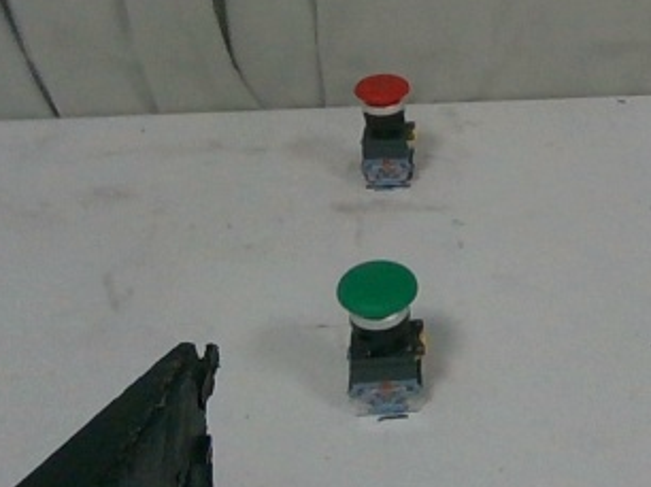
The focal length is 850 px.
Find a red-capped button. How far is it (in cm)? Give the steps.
Location: (377, 92)
Edge pixels: (356, 91), (409, 91)
Apparent size = 409 − 356 = 53 px
Real size ≈ 3.6 cm
Distance from the camera = focal length × real size / apparent size = 850 × 3.6 / 53 = 57.7 cm
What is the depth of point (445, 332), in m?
0.48
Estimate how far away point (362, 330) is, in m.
0.40
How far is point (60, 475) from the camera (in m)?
0.07
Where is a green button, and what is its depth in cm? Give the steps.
Location: (377, 290)
Edge pixels: (341, 301), (414, 277)
Apparent size = √((414 − 341)² + (301 − 277)²) = 77 px
Real size ≈ 3.7 cm
Distance from the camera = focal length × real size / apparent size = 850 × 3.7 / 77 = 40.8 cm
